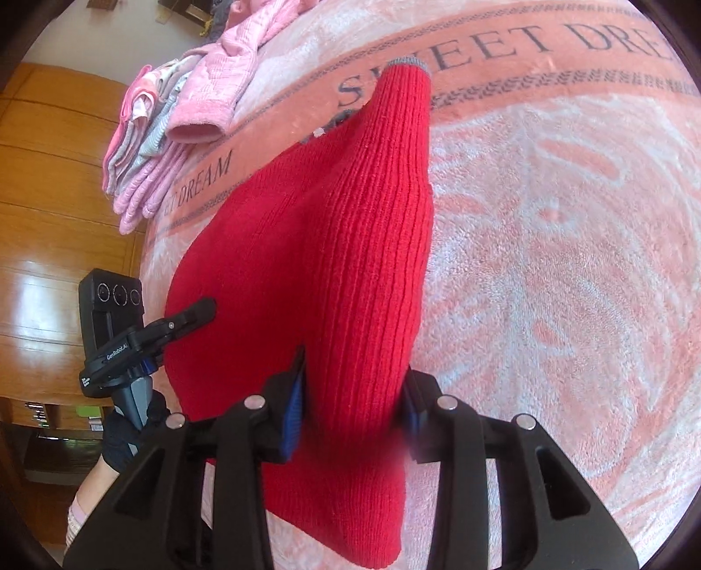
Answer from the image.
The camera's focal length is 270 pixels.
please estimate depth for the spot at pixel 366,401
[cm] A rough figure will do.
Its depth is about 9 centimeters.
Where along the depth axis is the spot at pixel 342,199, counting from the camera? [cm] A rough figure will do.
I'd say 10 centimeters.
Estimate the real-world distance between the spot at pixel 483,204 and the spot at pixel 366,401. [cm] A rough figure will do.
Roughly 11 centimeters in a straight line.
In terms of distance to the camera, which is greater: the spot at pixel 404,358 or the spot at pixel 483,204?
It would be the spot at pixel 483,204.
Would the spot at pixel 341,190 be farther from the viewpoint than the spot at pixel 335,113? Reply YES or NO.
NO.
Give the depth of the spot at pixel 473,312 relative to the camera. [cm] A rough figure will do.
Around 12 centimeters.
